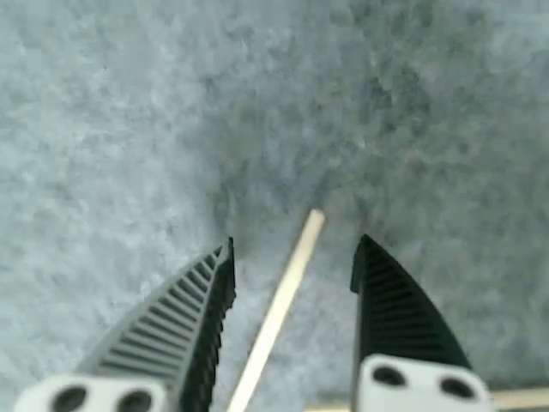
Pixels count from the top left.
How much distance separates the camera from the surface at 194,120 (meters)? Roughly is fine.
0.11 meters
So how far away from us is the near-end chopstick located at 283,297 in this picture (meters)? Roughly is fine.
0.13 meters
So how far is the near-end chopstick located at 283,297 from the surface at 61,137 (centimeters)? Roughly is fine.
8 centimeters
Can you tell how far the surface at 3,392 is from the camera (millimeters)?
144 millimeters
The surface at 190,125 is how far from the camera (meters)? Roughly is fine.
0.11 meters
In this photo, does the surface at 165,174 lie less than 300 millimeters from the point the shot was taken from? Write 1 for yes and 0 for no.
1
